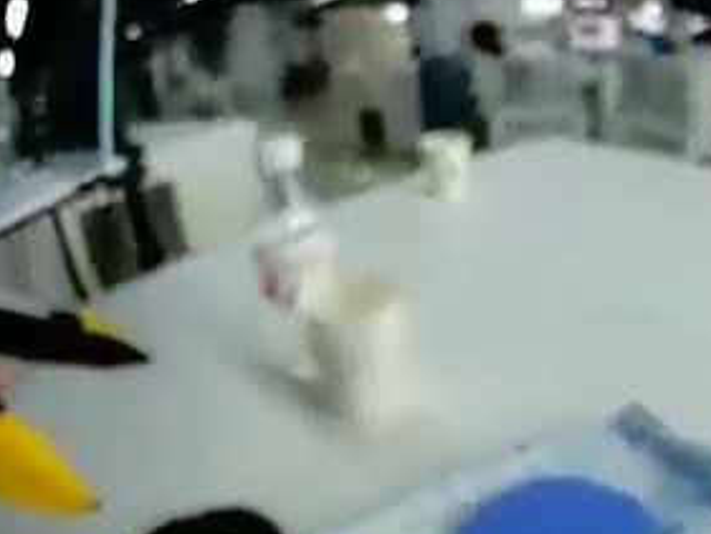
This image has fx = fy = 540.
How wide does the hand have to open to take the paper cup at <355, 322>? 0.058m.
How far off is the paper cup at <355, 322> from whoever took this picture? 0.317m.
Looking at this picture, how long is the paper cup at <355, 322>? 0.101m.
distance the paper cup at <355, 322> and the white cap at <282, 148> 0.128m.
